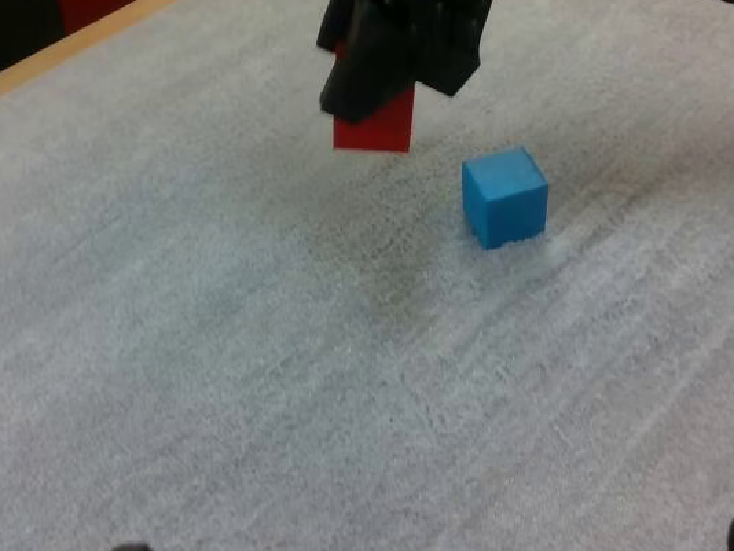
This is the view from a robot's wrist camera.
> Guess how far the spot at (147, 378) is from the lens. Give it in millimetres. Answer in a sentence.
The depth of the spot at (147, 378) is 429 millimeters.
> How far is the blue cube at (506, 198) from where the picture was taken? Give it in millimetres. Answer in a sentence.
The blue cube at (506, 198) is at a depth of 426 millimeters.
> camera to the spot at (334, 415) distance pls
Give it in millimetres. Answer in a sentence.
The z-distance from the camera to the spot at (334, 415) is 398 millimeters.
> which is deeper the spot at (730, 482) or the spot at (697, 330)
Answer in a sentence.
Of the spot at (730, 482) and the spot at (697, 330), the one with the larger depth is the spot at (697, 330).
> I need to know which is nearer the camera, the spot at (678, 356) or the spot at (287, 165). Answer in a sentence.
Measured from the camera, the closer of the spot at (678, 356) and the spot at (287, 165) is the spot at (678, 356).
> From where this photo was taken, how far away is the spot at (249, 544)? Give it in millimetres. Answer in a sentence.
The camera is separated from the spot at (249, 544) by 360 millimeters.
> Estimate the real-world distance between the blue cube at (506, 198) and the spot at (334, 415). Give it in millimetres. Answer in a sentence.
The blue cube at (506, 198) and the spot at (334, 415) sit about 140 millimeters from each other.
